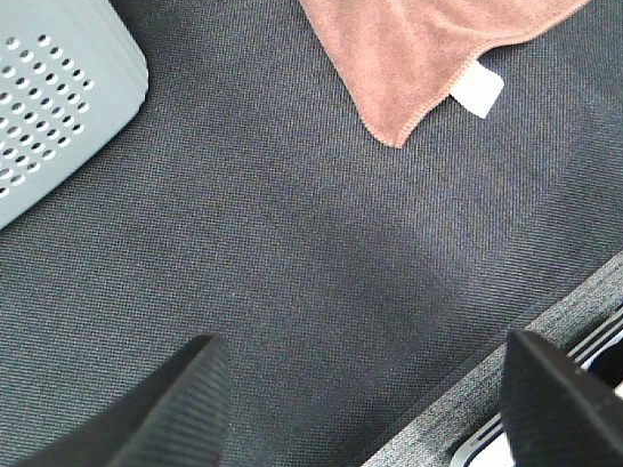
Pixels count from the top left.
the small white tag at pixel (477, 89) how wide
2.4 centimetres.

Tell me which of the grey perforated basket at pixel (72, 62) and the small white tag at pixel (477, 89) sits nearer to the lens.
The grey perforated basket.

